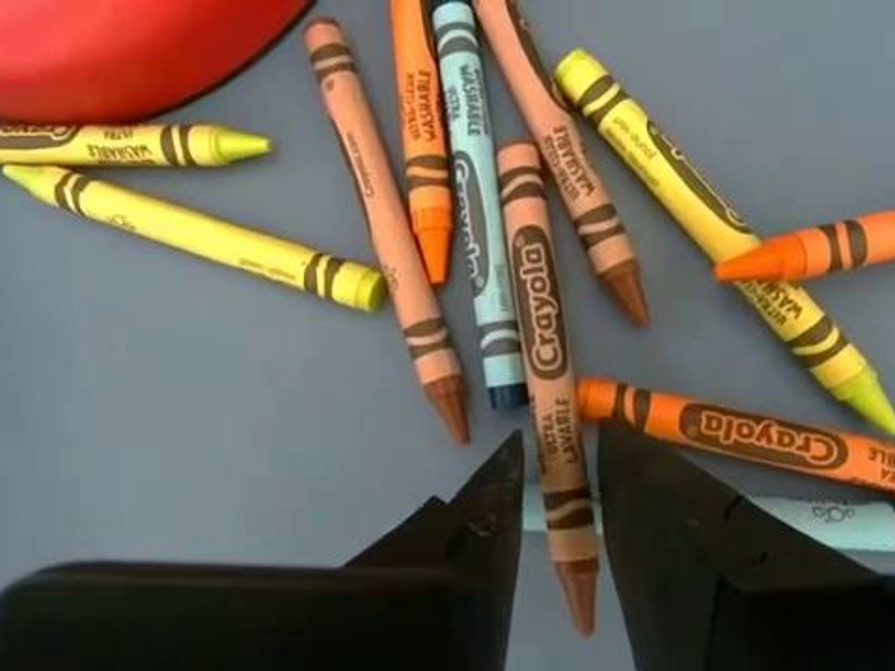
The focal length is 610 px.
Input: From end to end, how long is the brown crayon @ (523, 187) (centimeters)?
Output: Roughly 9.1 centimeters at its longest.
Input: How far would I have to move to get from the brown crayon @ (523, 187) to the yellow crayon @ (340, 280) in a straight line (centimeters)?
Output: Best guess: 4.0 centimeters.
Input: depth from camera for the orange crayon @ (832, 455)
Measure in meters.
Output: The camera is 0.104 meters from the orange crayon @ (832, 455).
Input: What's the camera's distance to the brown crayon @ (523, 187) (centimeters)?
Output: 11.5 centimeters.
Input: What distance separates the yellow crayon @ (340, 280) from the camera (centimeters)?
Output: Depth: 11.9 centimeters.
